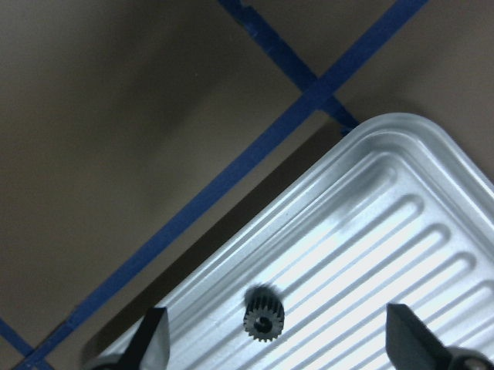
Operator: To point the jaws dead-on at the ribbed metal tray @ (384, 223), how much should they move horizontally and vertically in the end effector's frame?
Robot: For a straight-on approach to the ribbed metal tray, shift the end effector 5.7 cm right and 3.6 cm up.
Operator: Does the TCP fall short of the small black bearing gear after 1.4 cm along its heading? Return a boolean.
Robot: True
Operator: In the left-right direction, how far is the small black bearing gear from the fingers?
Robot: The side offset from the fingertips to the small black bearing gear works out to 0.3 cm left.
